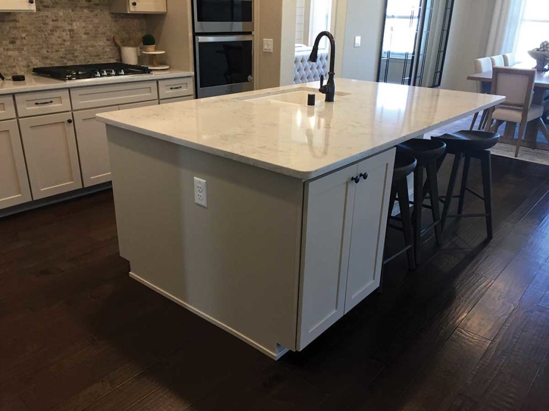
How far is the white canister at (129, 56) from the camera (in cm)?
408.6
